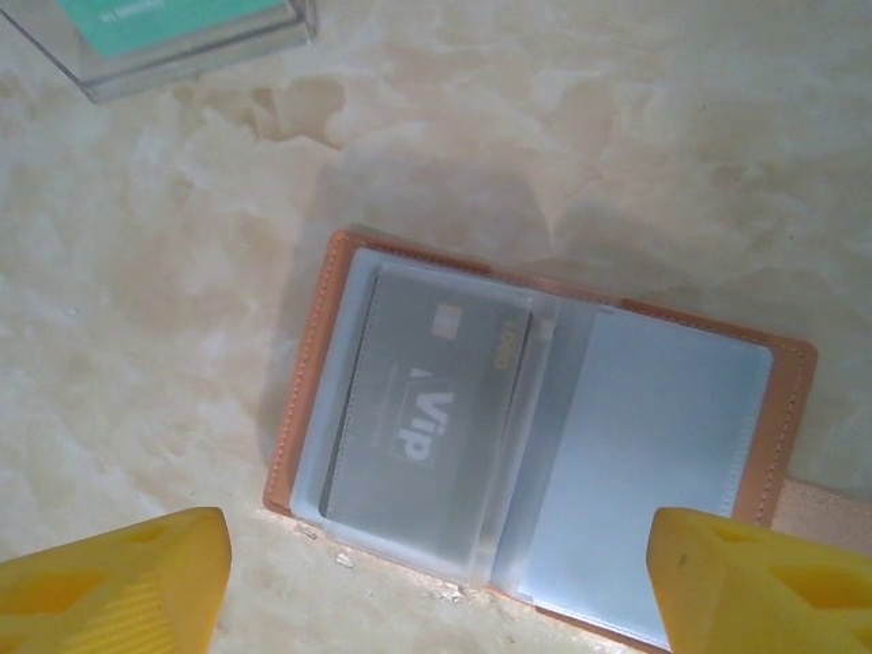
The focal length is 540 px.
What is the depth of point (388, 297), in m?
0.182
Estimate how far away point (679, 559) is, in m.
0.084
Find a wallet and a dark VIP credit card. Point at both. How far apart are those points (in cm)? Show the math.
Wallet: at (492, 428), depth ≈ 17.2 cm
Dark VIP credit card: at (438, 364), depth ≈ 17.6 cm
Gap across the image ≈ 2.7 cm
Depth gap = 17.6 − 17.2 = 0.4 cm
Straight-line distance = √(gap across the image² + depth gap²) = √(2.7² + 0.4²) = 2.7 cm
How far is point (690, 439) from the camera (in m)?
0.161
